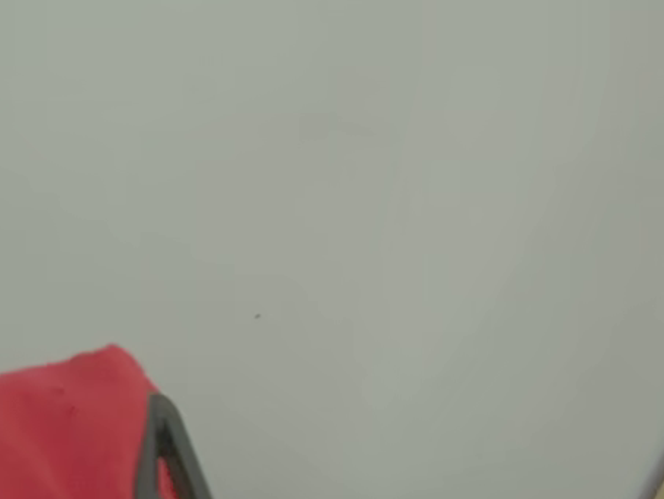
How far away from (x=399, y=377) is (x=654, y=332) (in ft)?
0.911

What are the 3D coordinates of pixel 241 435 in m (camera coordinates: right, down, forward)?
(-0.086, 0.182, 0.696)

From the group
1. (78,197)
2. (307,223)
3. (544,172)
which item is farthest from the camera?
(544,172)

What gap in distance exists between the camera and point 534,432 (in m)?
0.923

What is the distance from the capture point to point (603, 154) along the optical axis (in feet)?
2.787

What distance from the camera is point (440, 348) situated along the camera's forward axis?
0.806 metres

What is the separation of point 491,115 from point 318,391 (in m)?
0.306

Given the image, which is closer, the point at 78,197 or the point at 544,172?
the point at 78,197

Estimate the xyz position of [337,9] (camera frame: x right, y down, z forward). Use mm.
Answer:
(0, -196, 650)

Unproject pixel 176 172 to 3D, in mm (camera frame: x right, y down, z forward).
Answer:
(-129, -66, 604)

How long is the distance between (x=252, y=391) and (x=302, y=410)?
0.064m

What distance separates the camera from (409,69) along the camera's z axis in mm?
700

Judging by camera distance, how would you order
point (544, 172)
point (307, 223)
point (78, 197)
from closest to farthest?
point (78, 197), point (307, 223), point (544, 172)

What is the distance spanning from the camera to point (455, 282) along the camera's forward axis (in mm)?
791

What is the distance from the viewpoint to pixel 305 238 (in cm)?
68.3

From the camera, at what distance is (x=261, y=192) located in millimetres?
650

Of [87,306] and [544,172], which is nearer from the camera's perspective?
[87,306]

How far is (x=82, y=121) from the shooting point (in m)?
0.553

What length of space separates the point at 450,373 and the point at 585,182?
23.8cm

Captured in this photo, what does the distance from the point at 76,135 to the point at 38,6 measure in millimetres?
95

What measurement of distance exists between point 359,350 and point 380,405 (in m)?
0.077

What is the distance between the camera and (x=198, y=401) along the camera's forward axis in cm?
65.6

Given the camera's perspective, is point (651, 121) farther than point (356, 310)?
Yes
